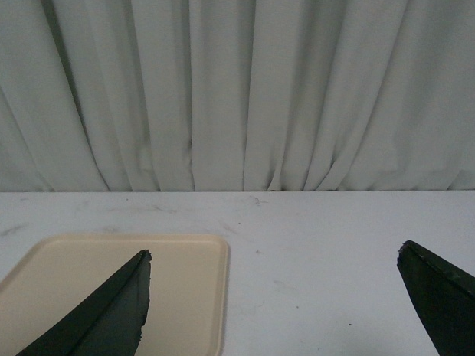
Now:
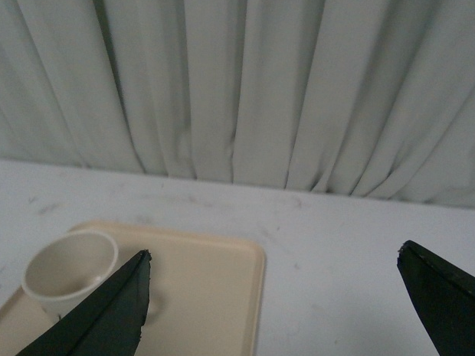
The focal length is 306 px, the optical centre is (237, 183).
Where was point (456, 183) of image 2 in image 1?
[387, 168]
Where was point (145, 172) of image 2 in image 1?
[109, 189]
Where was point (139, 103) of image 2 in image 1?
[99, 120]
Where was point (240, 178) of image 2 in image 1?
[201, 185]
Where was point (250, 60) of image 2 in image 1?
[197, 72]
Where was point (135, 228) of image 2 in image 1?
[103, 237]
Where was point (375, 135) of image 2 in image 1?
[314, 131]
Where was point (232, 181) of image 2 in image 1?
[194, 189]
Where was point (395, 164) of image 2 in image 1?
[335, 156]
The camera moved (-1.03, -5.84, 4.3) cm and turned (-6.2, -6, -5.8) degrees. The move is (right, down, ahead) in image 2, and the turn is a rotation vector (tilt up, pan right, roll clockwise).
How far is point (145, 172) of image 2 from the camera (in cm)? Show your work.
In image 1: (109, 189)
Lens distortion: small
Corrected for the turn = (109, 189) rotated by (6.2, 6, 5.8) degrees = (146, 145)
Parallax in y = 145 − 172 = -27 px
Pixels from centre = 145 − 183 = -38 px
Depth = (focal length × move down − pixels from centre × move ahead) ÷ parallax = (306 × (-5.84) − (-38) × 4.3) ÷ (-27) = (-1787.04 − (-163.4)) ÷ (-27) = -1623.64 ÷ (-27) = 60.1 cm
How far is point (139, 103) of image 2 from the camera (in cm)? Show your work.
In image 1: (99, 120)
Lens distortion: small
Corrected for the turn = (99, 120) rotated by (6.2, 6, 5.8) degrees = (141, 76)
Parallax in y = 76 − 103 = -27 px
Pixels from centre = 76 − 183 = -107 px
Depth = (focal length × move down − pixels from centre × move ahead) ÷ parallax = (306 × (-5.84) − (-107) × 4.3) ÷ (-27) = (-1787.04 − (-460.1)) ÷ (-27) = -1326.94 ÷ (-27) = 49.1 cm
